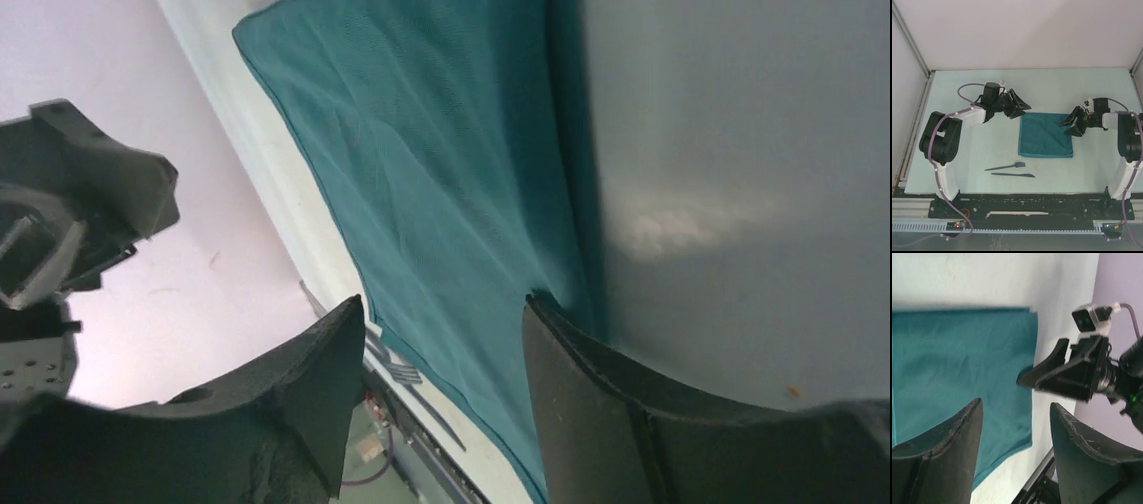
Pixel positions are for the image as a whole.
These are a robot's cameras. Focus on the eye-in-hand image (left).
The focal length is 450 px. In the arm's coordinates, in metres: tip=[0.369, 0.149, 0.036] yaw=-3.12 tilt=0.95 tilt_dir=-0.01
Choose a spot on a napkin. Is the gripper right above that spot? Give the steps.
Napkin: at (420, 157)
Where the gripper would land: (500, 270)
Gap right in the image ≈ -0.043 m
Gap up in the image ≈ 0.024 m
Image right, in the arm's axes = (cos(yaw), sin(yaw)) = (cos(-3.12), sin(-3.12)) = (-1.000, -0.022)
Image up, in the arm's axes = (-sin(yaw), cos(yaw)) = (0.022, -1.000)
Move = gap right * image right + gap up * image up = -0.043 * (-1.000, -0.022) + 0.024 * (0.022, -1.000) = (0.044, -0.023) m
Target = tip + move = (0.369, 0.149) + (0.044, -0.023) = (0.413, 0.126) m
Distance to move = sqrt(0.044^2 + (-0.023)^2) = 0.050 m
Lined up (within 0.02 m)? 0.050 >= 0.02, so no
